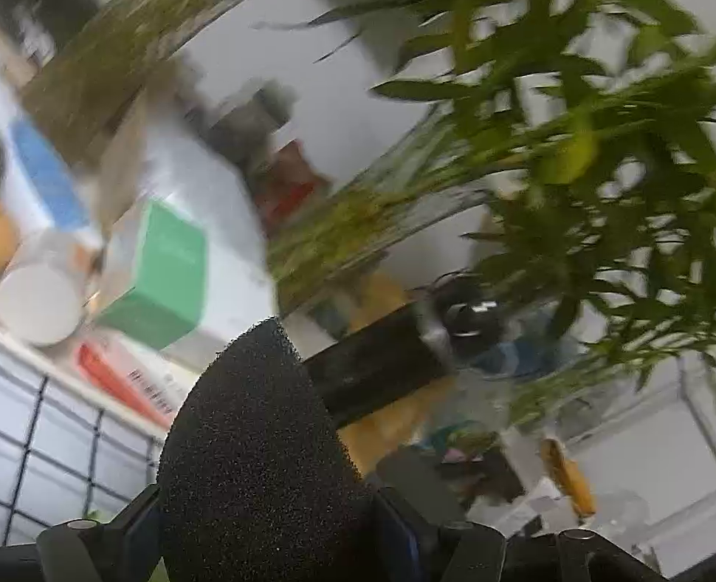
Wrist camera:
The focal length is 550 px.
What's the depth to pixel [217, 2]?
A. 17cm B. 25cm C. 11cm D. 37cm
Answer: D.
Tell me how far into the scene pixel [352, 186] sits, measured from the camera.
A. 49cm B. 95cm
Answer: A.
hey which is further back, pixel [291, 223] or pixel [196, 67]
A. pixel [291, 223] B. pixel [196, 67]
Answer: B.
the camera and pixel [615, 105] less than 17cm apart?
A. No B. Yes
Answer: A.
Between pixel [164, 141] and pixel [85, 7], which is nearer the lens?
A. pixel [85, 7] B. pixel [164, 141]
Answer: B.
how far between pixel [217, 2] and pixel [164, 141]
A. 8cm B. 13cm
Answer: B.
What is the direct line distance between pixel [85, 7] and pixel [352, 186]?
A. 21cm B. 41cm C. 11cm D. 6cm
Answer: B.
